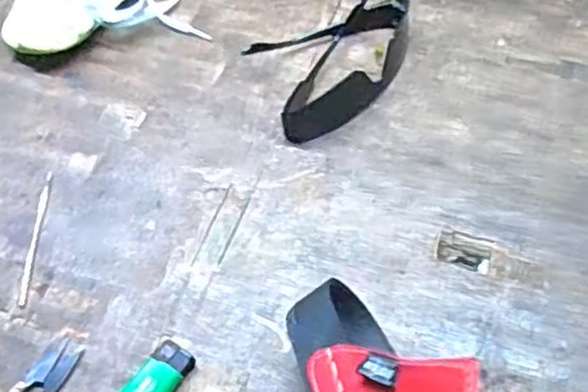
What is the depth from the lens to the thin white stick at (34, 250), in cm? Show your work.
Opposite edges: (48, 172), (20, 310)
Actual span across the view ≈ 9.5 cm
Span in pixels = √((48 − 20)² + (310 − 172)²) = 141 px
Focal length ≈ 690 px
Depth = focal length × actual span ÷ span in pixels = 690 × 9.5 ÷ 141 = 46.5 cm
